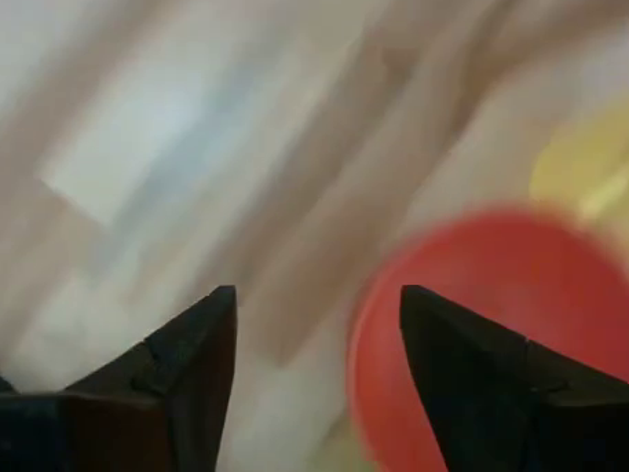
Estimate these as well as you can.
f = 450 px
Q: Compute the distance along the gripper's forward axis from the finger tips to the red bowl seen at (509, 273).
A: About 13.3 cm
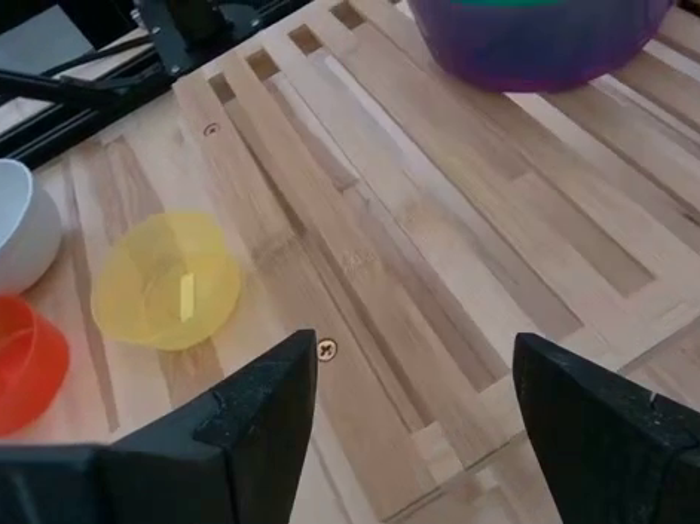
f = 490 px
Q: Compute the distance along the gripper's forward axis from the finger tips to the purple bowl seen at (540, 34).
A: About 8.9 cm
